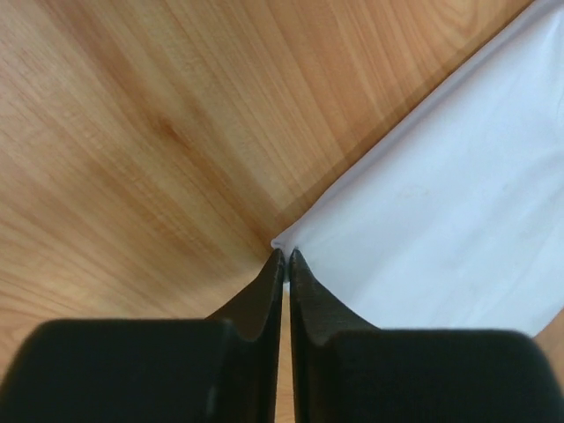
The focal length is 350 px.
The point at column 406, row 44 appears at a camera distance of 14 centimeters.
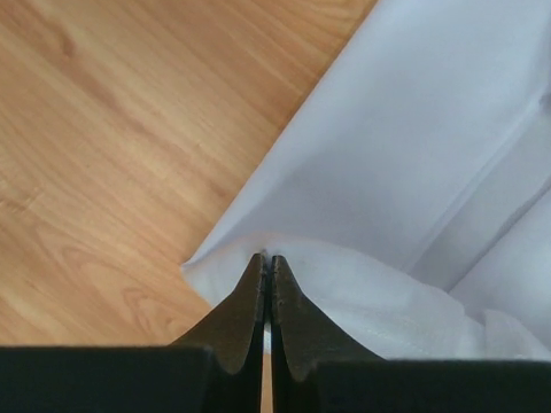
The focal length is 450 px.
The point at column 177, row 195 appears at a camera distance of 25 centimeters.
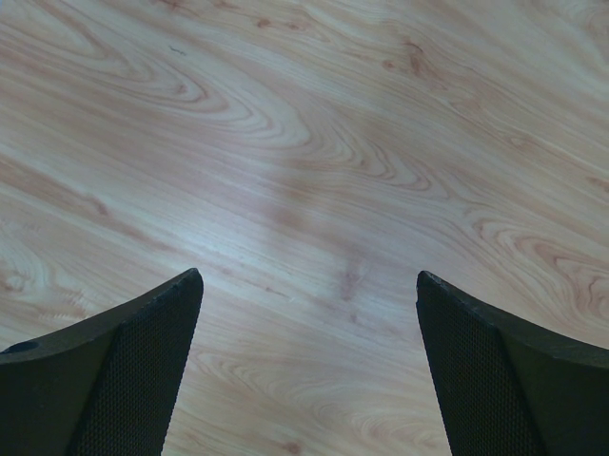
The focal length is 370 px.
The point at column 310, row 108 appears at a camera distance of 28 centimeters.
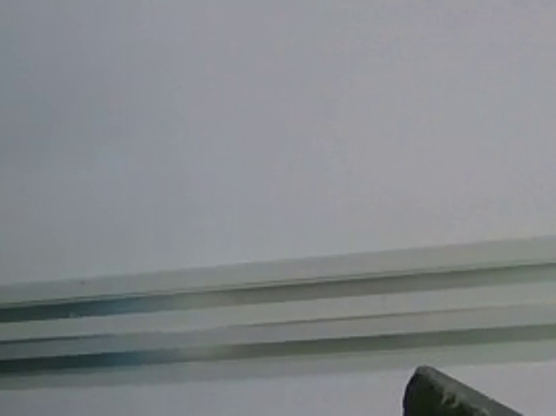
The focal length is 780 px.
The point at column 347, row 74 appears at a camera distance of 23 centimeters.
